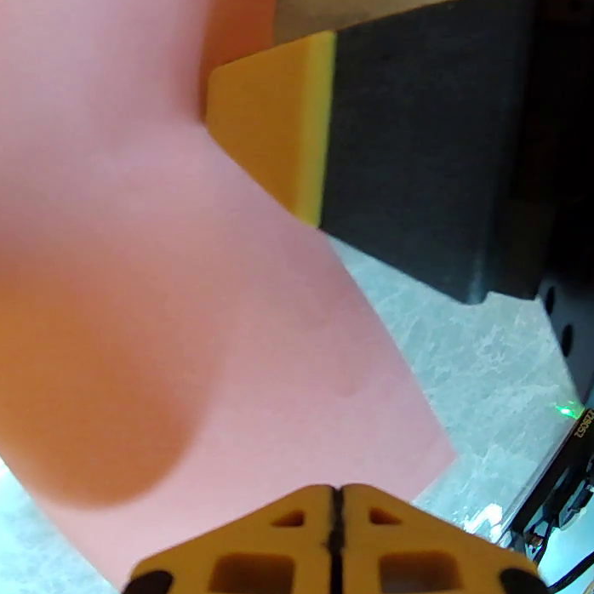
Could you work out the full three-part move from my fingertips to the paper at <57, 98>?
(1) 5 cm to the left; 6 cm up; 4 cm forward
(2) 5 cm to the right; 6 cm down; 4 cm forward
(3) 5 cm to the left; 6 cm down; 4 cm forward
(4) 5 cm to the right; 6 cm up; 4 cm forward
(1)
